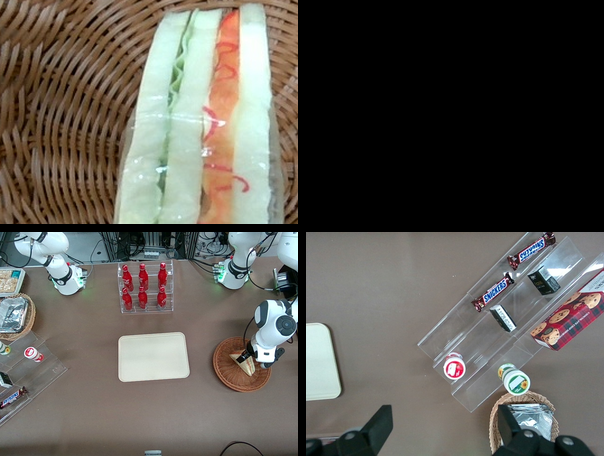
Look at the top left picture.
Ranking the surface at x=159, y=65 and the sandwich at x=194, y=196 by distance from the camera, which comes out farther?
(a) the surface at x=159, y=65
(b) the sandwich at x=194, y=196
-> (a) the surface at x=159, y=65
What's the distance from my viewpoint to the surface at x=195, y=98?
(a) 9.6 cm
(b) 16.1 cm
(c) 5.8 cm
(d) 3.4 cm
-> (b) 16.1 cm
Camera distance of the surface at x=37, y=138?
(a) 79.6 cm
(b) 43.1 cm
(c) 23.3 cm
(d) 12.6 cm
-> (c) 23.3 cm
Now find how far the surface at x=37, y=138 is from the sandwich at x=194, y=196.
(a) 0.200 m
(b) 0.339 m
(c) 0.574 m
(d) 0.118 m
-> (d) 0.118 m
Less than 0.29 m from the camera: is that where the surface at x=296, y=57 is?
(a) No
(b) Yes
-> (b) Yes
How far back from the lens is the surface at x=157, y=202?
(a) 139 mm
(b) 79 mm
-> (a) 139 mm
